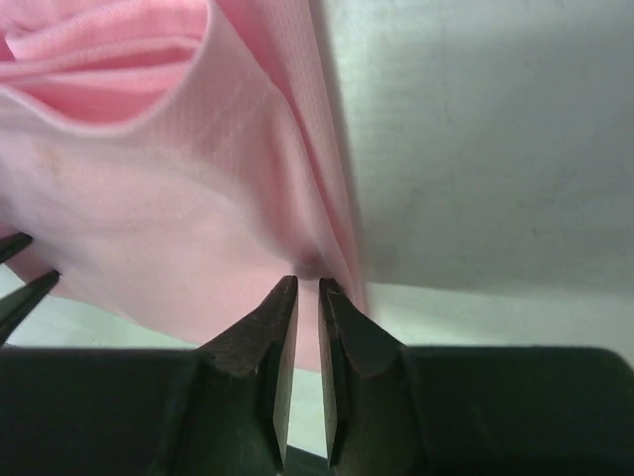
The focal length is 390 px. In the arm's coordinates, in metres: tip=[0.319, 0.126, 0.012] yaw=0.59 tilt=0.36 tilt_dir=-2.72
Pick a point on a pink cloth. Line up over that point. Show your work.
Pink cloth: pixel (179, 198)
Going straight down, the gripper lands at: (312, 274)
Gap right in the image ≈ -0.056 m
Gap up in the image ≈ 0.021 m
Image right, in the arm's axes = (cos(yaw), sin(yaw)) = (cos(0.59), sin(0.59)) = (0.831, 0.556)
Image up, in the arm's axes = (-sin(yaw), cos(yaw)) = (-0.556, 0.831)
Move = gap right * image right + gap up * image up = -0.056 * (0.831, 0.556) + 0.021 * (-0.556, 0.831) = (-0.058, -0.014) m
Goal = tip + move = (0.319, 0.126) + (-0.058, -0.014) = (0.261, 0.112) m
Distance to move = sqrt((-0.058)^2 + (-0.014)^2) = 0.060 m
Lined up before the move (within 0.02 m)? 0.060 >= 0.02, so no
